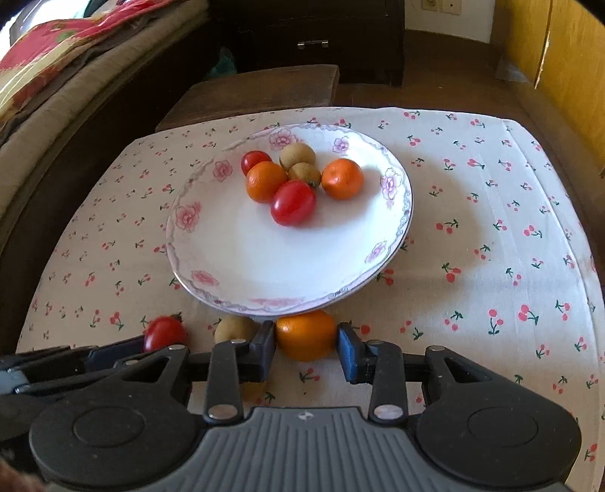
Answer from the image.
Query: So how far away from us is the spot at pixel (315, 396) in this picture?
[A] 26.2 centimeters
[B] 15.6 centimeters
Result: B
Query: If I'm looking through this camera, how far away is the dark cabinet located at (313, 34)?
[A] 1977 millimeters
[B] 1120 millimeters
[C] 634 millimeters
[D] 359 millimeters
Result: C
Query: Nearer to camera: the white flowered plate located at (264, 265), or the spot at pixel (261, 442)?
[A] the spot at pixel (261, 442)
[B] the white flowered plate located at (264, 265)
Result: A
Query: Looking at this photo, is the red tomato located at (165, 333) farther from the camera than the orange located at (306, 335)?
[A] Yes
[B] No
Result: A
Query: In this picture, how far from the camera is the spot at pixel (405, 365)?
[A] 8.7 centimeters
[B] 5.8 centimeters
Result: A
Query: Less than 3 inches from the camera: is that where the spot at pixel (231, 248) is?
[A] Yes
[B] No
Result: B
